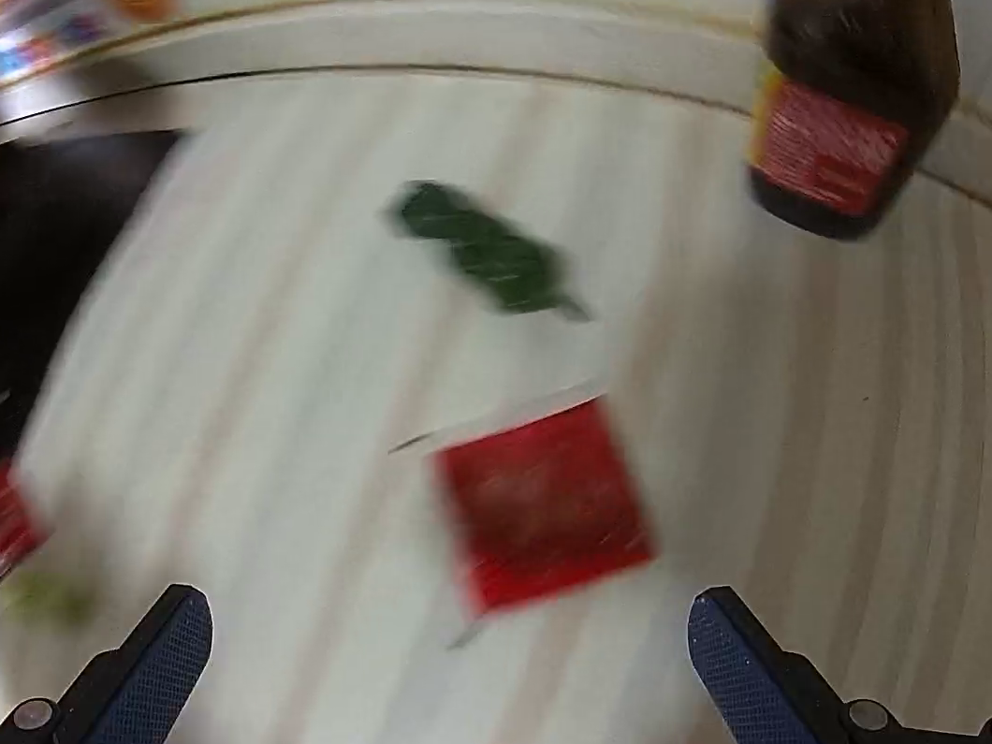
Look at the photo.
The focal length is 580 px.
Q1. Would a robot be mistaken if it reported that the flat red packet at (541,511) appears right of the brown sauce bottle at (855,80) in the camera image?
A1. yes

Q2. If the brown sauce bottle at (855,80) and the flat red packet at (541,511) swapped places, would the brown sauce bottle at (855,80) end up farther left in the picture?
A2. yes

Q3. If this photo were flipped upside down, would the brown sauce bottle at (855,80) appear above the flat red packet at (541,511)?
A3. no

